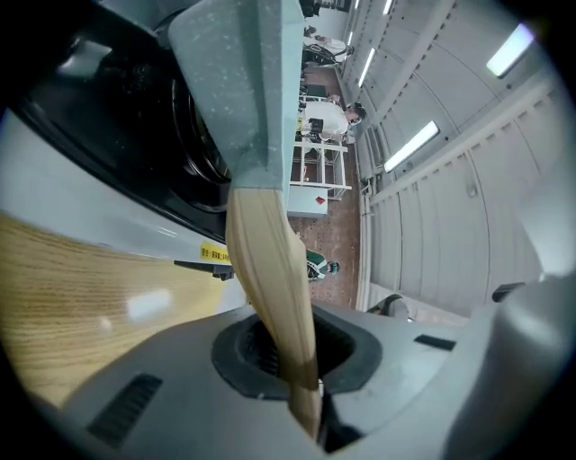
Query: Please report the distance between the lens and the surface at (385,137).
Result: 2.20 metres
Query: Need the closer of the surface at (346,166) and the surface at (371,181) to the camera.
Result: the surface at (371,181)
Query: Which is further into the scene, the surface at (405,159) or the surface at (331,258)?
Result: the surface at (331,258)
